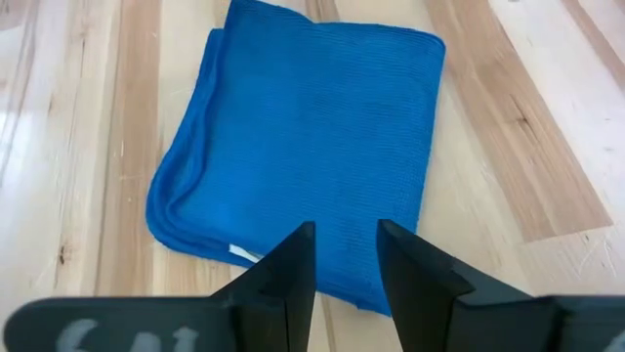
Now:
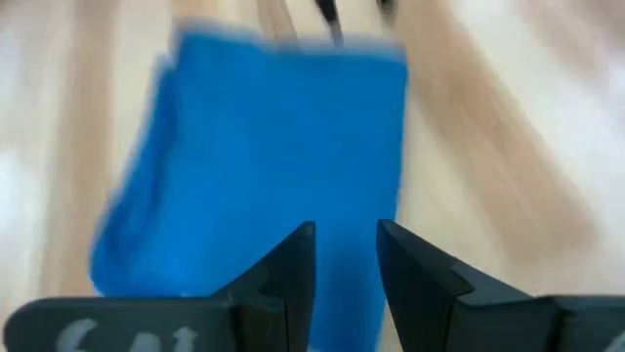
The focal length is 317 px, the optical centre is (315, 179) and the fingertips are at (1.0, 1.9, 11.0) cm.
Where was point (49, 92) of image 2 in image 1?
[104, 48]
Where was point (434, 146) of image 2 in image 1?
[460, 125]
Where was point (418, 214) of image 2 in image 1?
[442, 191]
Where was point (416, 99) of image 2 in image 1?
[448, 79]
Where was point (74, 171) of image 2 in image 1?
[126, 126]
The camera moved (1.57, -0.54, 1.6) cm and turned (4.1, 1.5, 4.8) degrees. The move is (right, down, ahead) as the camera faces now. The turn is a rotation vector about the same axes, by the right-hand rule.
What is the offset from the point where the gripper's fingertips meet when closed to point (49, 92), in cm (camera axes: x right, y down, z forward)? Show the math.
Match in image 1: (104, 48)
Lens distortion: small
With the camera's turn undone = (104, 48) rotated by (-4.1, -1.5, -4.8) degrees = (88, 90)
Parallax in x = 88 - 49 = 39 px
Pixels from centre = 88 - 315 = -227 px
Depth = (focal length × move right - pixels from centre × move ahead) / parallax = (317 × 1.57 - (-227) × 1.6) / 39 = (497.69 - (-363.2)) / 39 = 860.89 / 39 = 22.1 cm
Right of the camera ≈ -18.8 cm
Down from the camera ≈ -6.1 cm
Offset = (right, down, depth) - fingertips = (-18.8, -6.1, 22.1) - (1.0, 1.9, 11.0) = (-19.8, -8.0, 11.1) cm
Would the fingertips close on that exact spot? no
